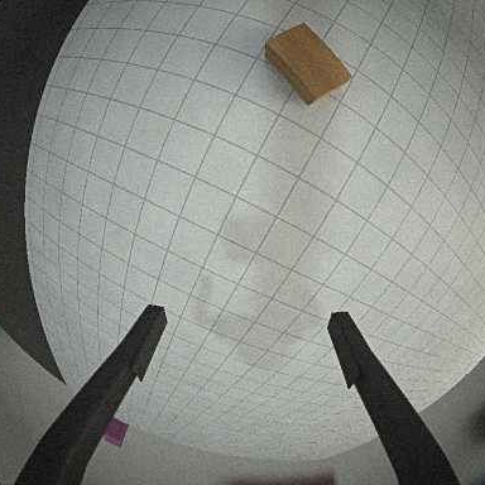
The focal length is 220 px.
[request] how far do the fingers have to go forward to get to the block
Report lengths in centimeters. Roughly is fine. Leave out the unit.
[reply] 7
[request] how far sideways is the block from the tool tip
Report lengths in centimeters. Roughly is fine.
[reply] right by 4
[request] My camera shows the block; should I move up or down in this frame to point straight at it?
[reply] up
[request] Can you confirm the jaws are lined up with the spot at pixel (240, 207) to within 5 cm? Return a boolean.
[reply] True
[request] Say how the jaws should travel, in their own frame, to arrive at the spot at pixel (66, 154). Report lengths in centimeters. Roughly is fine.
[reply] left by 19, then up by 10, then forward by 10
